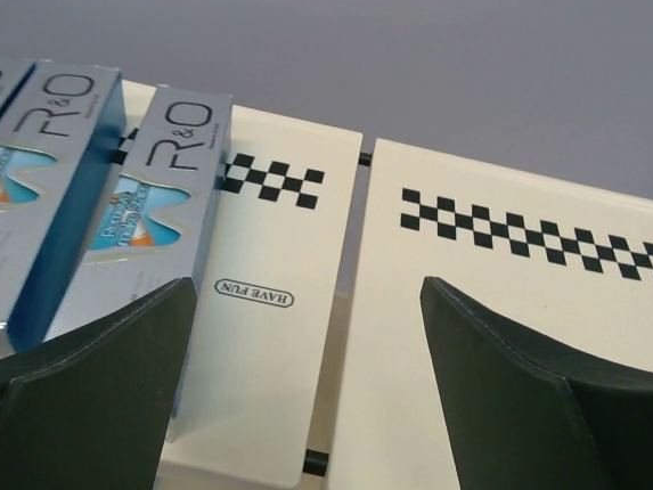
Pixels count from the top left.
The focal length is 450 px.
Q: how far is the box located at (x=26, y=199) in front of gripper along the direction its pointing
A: Approx. 5.6 cm.
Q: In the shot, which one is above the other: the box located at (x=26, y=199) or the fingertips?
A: In the shot, the box located at (x=26, y=199) is above the fingertips.
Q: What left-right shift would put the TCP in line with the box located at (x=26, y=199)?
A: From here, 12.5 cm to the left.
